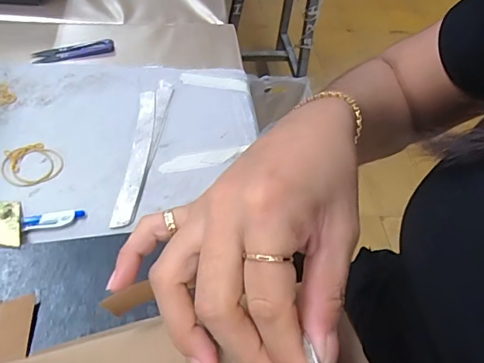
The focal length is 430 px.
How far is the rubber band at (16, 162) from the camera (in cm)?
44.3
